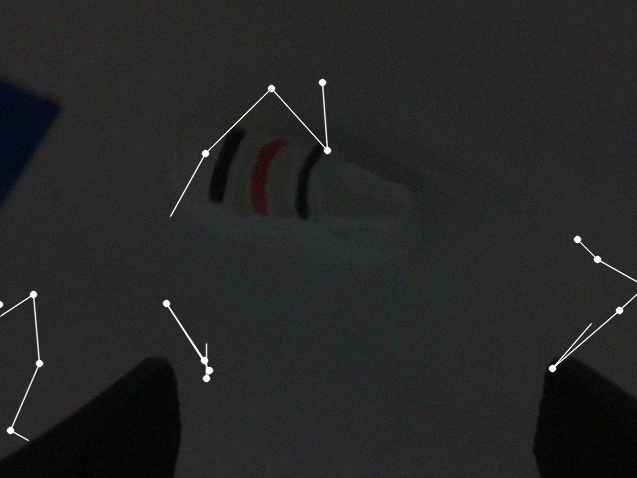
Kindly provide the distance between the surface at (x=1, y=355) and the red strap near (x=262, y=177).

It's about 155 mm.

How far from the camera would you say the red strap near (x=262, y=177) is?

279 mm, roughly.

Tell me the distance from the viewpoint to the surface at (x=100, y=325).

I'd say 302 mm.

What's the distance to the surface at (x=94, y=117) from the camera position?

The surface at (x=94, y=117) sits about 326 mm away.

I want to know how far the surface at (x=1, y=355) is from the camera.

295 mm or so.

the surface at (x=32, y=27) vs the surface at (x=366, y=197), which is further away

It's the surface at (x=32, y=27).

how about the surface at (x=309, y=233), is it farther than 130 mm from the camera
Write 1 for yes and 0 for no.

1

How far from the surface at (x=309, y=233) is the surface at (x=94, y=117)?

Roughly 136 mm in a straight line.

